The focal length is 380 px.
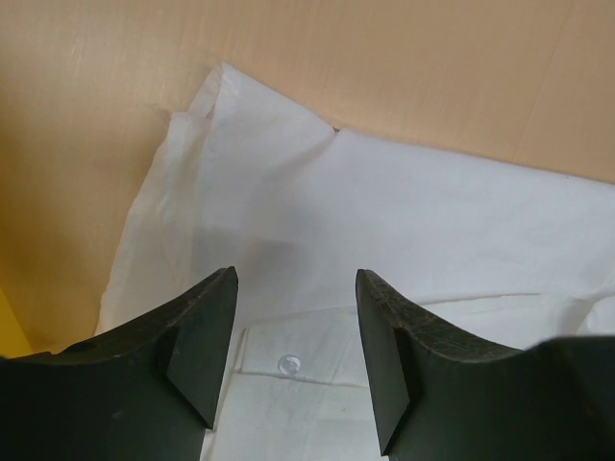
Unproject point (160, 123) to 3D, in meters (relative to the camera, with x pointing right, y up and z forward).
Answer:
(-0.064, 0.048, 0.159)

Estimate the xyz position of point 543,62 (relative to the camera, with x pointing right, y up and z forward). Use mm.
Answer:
(129, 96, 206)

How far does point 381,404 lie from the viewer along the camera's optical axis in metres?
0.105

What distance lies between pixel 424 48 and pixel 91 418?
0.198 meters

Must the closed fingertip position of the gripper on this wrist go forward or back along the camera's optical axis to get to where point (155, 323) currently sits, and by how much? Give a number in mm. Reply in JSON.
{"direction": "back", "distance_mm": 59}

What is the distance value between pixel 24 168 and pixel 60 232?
1.12 inches

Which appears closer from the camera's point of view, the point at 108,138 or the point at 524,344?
the point at 108,138

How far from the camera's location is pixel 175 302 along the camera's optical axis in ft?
0.348

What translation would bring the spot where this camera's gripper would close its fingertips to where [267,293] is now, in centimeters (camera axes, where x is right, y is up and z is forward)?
(-1.5, -1.3, 3.9)

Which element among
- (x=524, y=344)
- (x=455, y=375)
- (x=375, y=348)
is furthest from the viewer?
(x=524, y=344)

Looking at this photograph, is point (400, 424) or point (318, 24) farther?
point (318, 24)

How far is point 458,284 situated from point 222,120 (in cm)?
16.1

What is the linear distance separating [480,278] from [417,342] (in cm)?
17.2

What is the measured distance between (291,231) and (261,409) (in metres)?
0.101

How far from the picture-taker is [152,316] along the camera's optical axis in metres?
0.095

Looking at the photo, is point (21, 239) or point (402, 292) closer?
point (21, 239)

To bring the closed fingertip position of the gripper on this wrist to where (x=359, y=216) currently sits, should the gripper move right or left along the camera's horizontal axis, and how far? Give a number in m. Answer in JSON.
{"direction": "right", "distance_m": 0.031}

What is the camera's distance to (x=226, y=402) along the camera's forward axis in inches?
7.78

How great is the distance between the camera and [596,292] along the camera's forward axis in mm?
261

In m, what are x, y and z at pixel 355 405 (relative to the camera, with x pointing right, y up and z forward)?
(0.027, -0.102, 0.224)

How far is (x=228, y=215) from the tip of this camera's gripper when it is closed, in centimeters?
4.9

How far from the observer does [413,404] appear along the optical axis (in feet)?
0.240

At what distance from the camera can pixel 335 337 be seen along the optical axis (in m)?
0.205

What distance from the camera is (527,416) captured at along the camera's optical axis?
41 millimetres

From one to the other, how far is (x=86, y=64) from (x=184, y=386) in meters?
0.130

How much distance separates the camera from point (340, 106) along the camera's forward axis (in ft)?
0.591

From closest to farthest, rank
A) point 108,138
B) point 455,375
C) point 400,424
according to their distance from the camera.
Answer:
1. point 455,375
2. point 400,424
3. point 108,138
